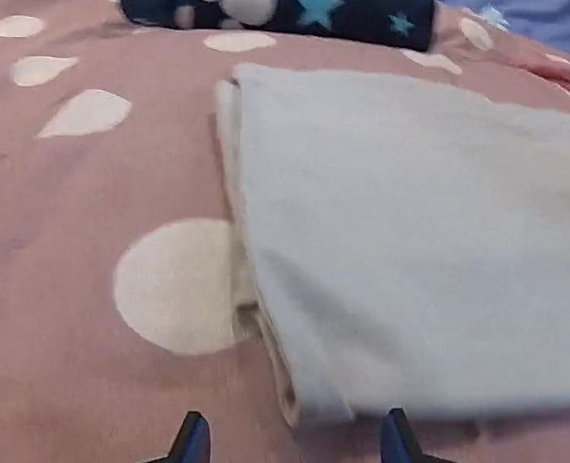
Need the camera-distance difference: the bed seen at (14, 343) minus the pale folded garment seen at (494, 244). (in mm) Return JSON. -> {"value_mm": -68}
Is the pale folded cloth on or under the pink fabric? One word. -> On
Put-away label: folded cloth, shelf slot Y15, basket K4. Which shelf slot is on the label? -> The shelf slot is Y15.
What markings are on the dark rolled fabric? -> Blue stars and pale round spots
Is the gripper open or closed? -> The gripper is open.
